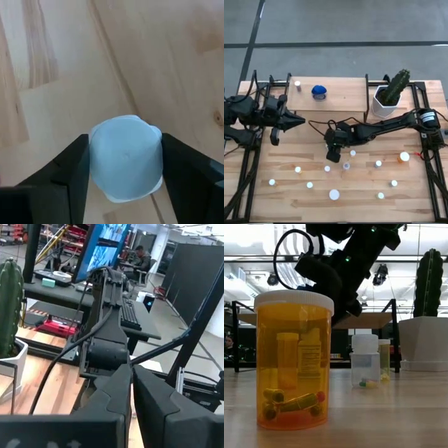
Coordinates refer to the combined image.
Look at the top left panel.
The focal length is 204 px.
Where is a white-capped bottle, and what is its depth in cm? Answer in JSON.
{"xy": [125, 165], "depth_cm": 9.5}
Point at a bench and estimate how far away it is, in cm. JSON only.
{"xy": [37, 93], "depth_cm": 19.5}
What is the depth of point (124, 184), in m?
0.09
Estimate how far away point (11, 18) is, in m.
0.21
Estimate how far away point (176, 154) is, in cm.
8.3
